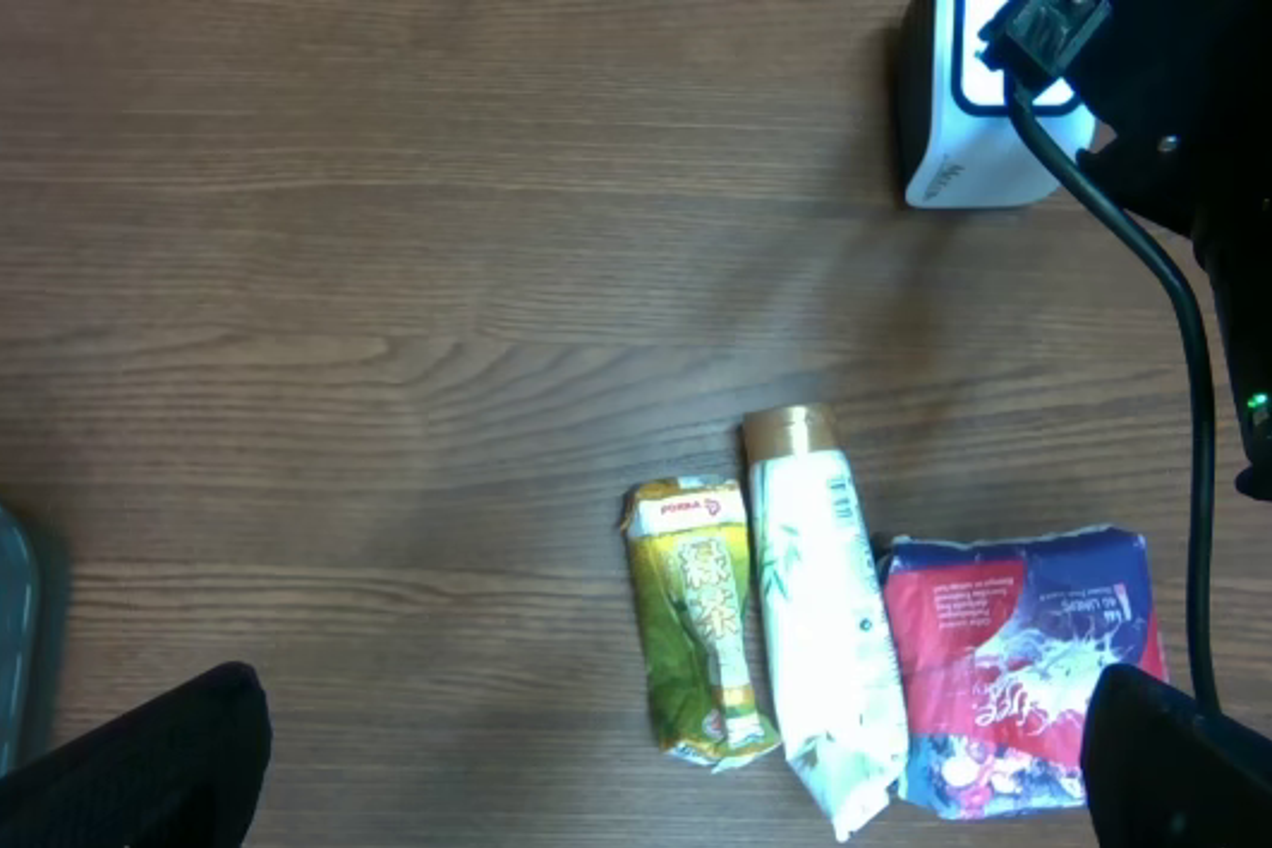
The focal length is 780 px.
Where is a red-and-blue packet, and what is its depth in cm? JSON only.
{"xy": [1024, 612], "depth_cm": 36.1}
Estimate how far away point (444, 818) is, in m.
0.386
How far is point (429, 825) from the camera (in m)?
0.385
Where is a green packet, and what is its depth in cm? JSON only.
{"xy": [688, 523], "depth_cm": 37.1}
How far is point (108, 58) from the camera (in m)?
0.432
